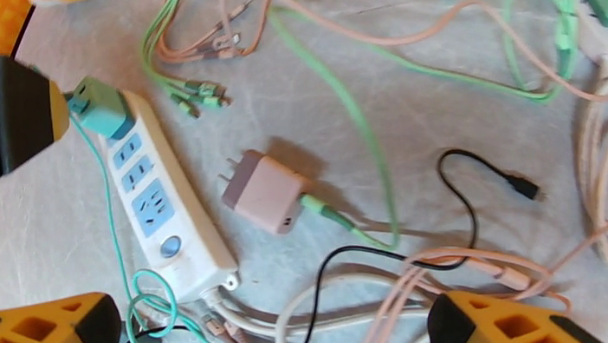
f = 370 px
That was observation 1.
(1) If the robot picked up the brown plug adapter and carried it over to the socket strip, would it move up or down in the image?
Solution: down
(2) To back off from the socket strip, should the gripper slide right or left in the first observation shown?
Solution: right
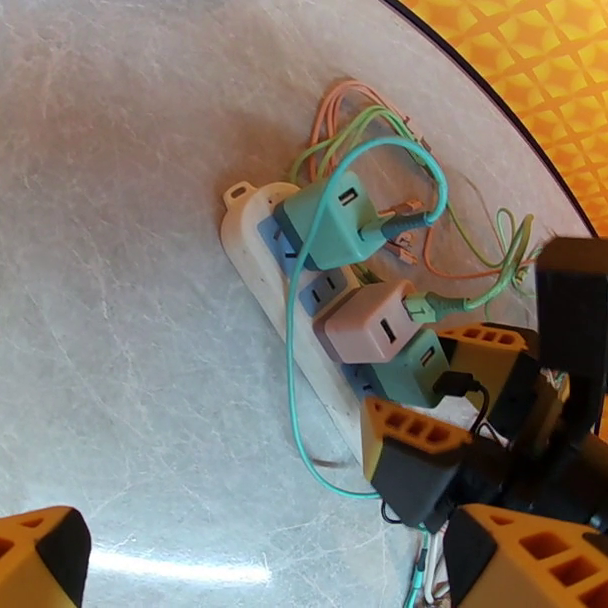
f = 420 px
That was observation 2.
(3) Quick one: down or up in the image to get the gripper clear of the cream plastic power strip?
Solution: down
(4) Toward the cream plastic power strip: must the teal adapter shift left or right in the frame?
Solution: left
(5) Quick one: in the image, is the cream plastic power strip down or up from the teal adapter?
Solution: up
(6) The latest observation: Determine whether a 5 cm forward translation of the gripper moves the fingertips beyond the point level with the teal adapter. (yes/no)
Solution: No.
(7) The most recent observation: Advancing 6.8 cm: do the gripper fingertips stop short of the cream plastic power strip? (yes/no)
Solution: Yes.
